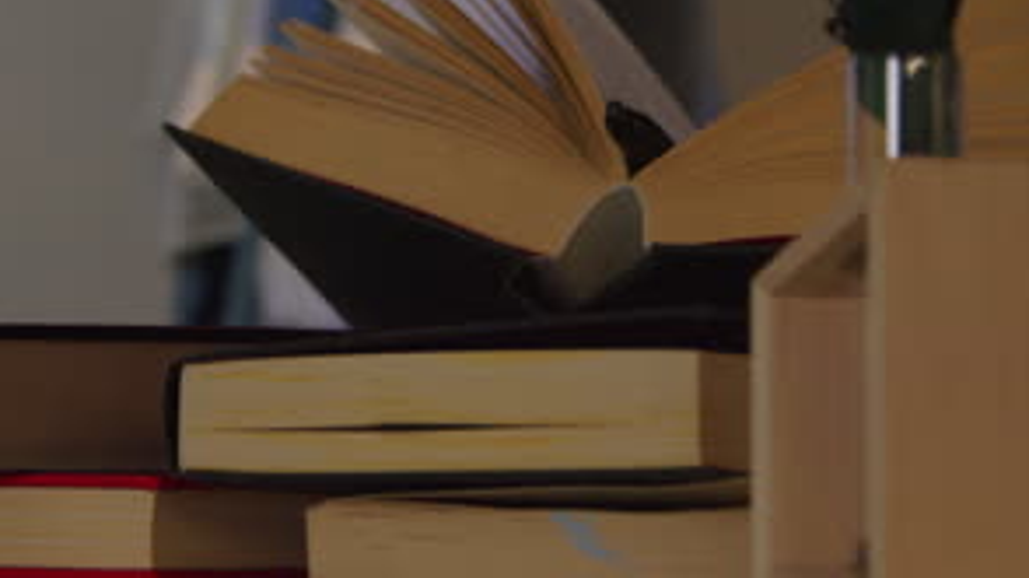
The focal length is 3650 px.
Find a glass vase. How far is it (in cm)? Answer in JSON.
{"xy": [904, 110], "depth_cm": 107.9}
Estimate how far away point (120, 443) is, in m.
1.437
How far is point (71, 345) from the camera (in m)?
1.420
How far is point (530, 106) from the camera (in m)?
1.361
